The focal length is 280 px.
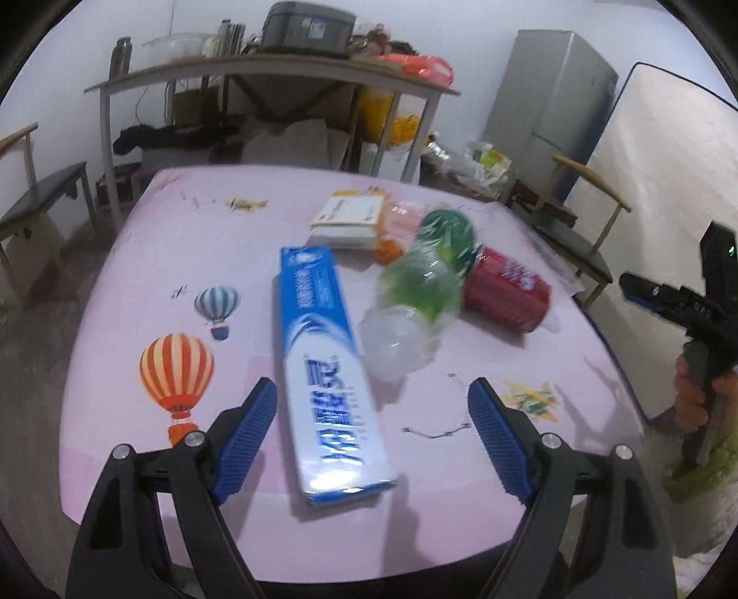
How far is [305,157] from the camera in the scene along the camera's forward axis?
3.747 ft

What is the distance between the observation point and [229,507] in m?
0.112

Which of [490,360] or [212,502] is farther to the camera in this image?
[490,360]

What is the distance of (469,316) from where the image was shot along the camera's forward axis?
27.5 cm

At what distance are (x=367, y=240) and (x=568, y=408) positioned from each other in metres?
0.264

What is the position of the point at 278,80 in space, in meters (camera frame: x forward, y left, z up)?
(1.152, 0.510, 1.297)

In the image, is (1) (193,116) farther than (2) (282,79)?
No

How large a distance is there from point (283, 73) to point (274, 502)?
868 mm

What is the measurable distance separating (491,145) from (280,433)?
2.141 m

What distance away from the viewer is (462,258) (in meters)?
0.248

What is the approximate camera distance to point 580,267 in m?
0.811

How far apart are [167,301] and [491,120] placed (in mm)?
2281

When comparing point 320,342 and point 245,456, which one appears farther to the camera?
point 320,342

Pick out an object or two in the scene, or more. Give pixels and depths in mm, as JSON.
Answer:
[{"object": "toothpaste box", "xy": [324, 369], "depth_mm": 156}]

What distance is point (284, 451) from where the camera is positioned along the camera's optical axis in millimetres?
146

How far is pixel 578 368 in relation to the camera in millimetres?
260

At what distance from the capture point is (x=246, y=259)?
26.2cm

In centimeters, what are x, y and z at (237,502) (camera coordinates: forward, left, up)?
(11.6, 7.1, -10.4)
